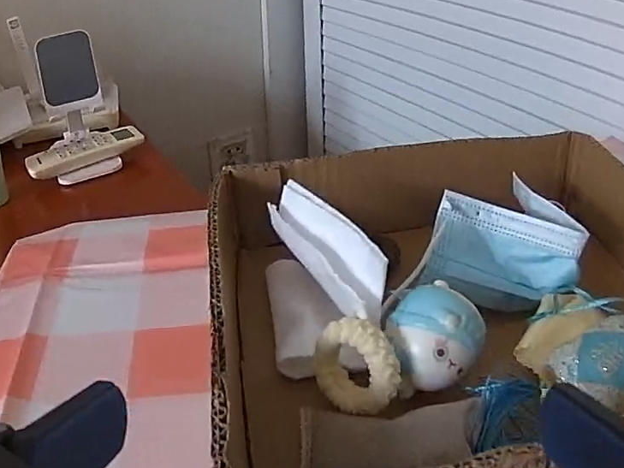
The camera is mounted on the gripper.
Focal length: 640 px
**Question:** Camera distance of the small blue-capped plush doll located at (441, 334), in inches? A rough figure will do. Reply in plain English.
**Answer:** The camera is separated from the small blue-capped plush doll located at (441, 334) by 11 in.

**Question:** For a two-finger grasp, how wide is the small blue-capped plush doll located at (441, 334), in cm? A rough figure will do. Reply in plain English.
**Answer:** For the small blue-capped plush doll located at (441, 334), the width is 4 cm.

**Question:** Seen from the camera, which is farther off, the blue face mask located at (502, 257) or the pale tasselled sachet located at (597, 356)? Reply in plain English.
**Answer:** Comparing how far the blue face mask located at (502, 257) and the pale tasselled sachet located at (597, 356) are from the camera, the farther is the blue face mask.

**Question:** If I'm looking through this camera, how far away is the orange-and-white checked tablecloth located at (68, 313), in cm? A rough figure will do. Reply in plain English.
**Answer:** The orange-and-white checked tablecloth located at (68, 313) has a depth from the camera of 39 cm.

